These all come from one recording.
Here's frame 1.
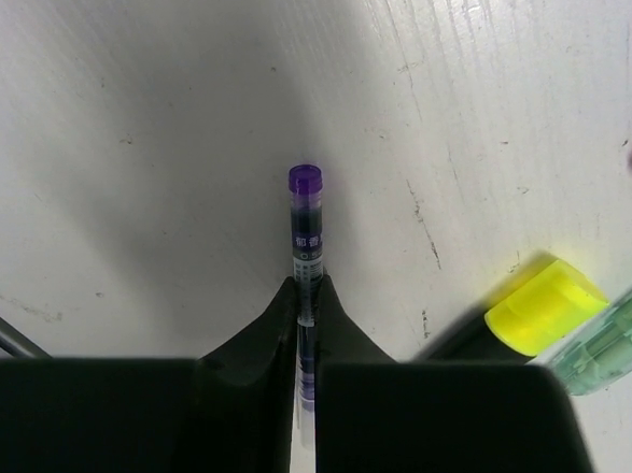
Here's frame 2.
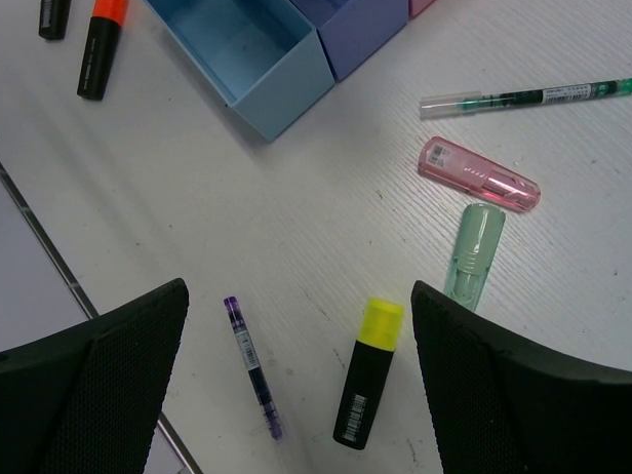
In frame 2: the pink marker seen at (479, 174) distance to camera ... 28 centimetres
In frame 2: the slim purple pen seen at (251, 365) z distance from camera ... 31 centimetres
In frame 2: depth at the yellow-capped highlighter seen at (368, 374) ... 28 centimetres
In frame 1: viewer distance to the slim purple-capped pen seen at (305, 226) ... 12 centimetres
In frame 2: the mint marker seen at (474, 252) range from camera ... 27 centimetres
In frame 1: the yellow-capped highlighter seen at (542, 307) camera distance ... 14 centimetres
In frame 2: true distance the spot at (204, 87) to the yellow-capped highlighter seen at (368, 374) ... 27 centimetres
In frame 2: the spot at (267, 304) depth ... 31 centimetres
